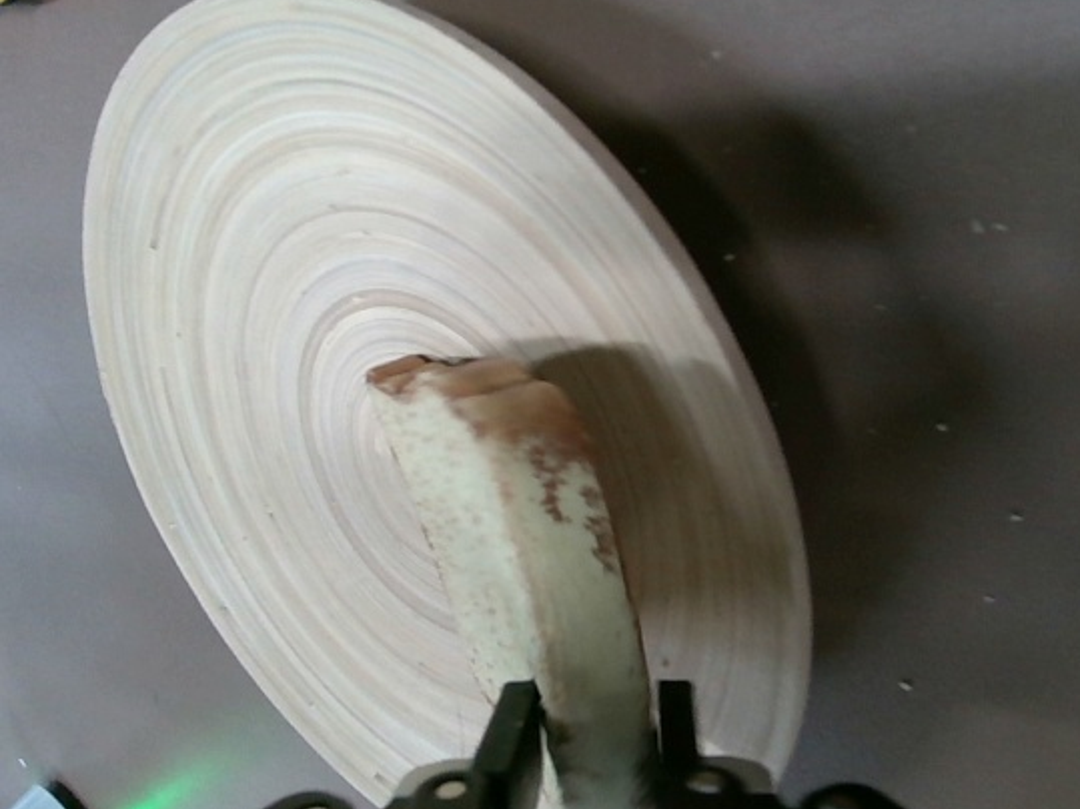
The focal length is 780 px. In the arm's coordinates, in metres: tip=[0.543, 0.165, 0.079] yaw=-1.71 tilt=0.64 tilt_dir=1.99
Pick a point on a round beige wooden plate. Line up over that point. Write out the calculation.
Round beige wooden plate: at (335, 189)
Spot straight below the gripper: (594, 723)
Offset right in the picture ≈ -0.130 m
Offset up in the picture ≈ 0.096 m
Picture right, in the arm's axes = (cos(yaw), sin(yaw)) = (cos(-1.71), sin(-1.71)) = (-0.139, -0.990)
Picture up, in the arm's axes = (-sin(yaw), cos(yaw)) = (0.990, -0.139)
Move = offset right × picture right + offset up × picture up = -0.130 × (-0.139, -0.990) + 0.096 × (0.990, -0.139) = (0.113, 0.115) m
Target = tip + move = (0.543, 0.165) + (0.113, 0.115) = (0.656, 0.280) m
Length of the move = √(0.113² + 0.115²) = 0.161 m
Lined up before moving (within 0.02 m)? 0.161 ≥ 0.02, so no
